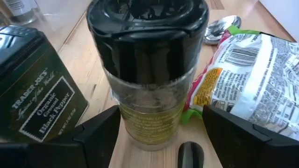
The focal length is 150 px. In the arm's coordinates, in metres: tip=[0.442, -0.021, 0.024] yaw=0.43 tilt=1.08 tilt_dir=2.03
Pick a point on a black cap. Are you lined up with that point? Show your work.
Black cap: at (149, 70)
Spot straight below the gripper: (164, 111)
Offset right in the image ≈ -0.008 m
Offset up in the image ≈ -0.020 m (measured parallel to the ground, though from here the point appears above the landing spot)
Image right, in the arm's axes = (cos(yaw), sin(yaw)) = (cos(0.43), sin(0.43)) = (0.909, 0.417)
Image up, in the arm's axes = (-sin(yaw), cos(yaw)) = (-0.417, 0.909)
Move = offset right × image right + offset up × image up = -0.008 × (0.909, 0.417) + (-0.020) × (-0.417, 0.909) = (0.001, -0.022) m
Goal = tip + move = (0.442, -0.021) + (0.001, -0.022) = (0.443, -0.043) m
Distance to move = √(0.001² + (-0.022)²) = 0.022 m
Lined up (within 0.02 m)? 0.022 ≥ 0.02, so no
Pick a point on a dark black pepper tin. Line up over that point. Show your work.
Dark black pepper tin: at (38, 89)
Spot straight below the gripper: (164, 111)
Offset right in the image ≈ -0.076 m
Offset up in the image ≈ -0.001 m
Image right, in the arm's axes = (cos(yaw), sin(yaw)) = (cos(0.43), sin(0.43)) = (0.909, 0.417)
Image up, in the arm's axes = (-sin(yaw), cos(yaw)) = (-0.417, 0.909)
Move = offset right × image right + offset up × image up = -0.076 × (0.909, 0.417) + (-0.001) × (-0.417, 0.909) = (-0.069, -0.033) m
Goal = tip + move = (0.442, -0.021) + (-0.069, -0.033) = (0.373, -0.054) m
Distance to move = √((-0.069)² + (-0.033)²) = 0.076 m
Lined up to begin with (within 0.02 m)? 0.076 ≥ 0.02, so no
